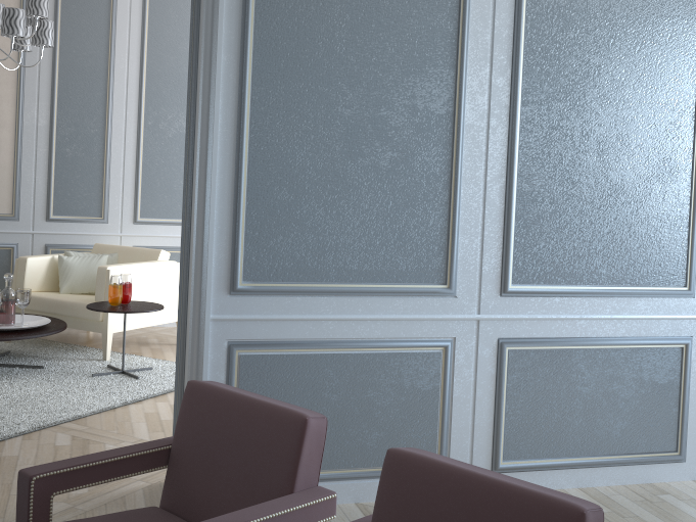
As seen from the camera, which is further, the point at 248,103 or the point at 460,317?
the point at 460,317

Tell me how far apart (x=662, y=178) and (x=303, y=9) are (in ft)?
5.10

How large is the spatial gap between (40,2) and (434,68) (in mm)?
2566

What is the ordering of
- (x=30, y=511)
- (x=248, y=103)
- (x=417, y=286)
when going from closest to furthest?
(x=30, y=511) → (x=248, y=103) → (x=417, y=286)

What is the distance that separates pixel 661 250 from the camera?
3.53 m

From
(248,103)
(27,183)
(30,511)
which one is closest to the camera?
(30,511)

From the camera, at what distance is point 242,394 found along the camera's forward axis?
86.2 inches

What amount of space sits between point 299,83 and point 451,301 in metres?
0.96

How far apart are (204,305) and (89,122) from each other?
3.74 m

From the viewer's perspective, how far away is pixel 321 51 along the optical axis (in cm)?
308

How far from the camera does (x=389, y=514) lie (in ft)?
5.83

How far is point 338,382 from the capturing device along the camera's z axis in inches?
127

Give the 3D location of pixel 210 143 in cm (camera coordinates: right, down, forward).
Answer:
(-46, -39, 302)

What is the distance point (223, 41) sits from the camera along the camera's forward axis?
2.99 meters

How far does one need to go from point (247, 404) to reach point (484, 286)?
1414 mm

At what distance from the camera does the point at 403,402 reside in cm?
330

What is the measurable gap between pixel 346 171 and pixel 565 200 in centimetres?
87

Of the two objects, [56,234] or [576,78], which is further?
[56,234]

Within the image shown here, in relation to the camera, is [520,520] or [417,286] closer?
[520,520]

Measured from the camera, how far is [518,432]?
135 inches

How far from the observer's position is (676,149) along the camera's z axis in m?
3.51

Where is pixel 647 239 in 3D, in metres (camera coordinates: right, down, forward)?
(1.17, -0.08, 3.51)

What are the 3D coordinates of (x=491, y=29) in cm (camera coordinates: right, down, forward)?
(52, -85, 325)
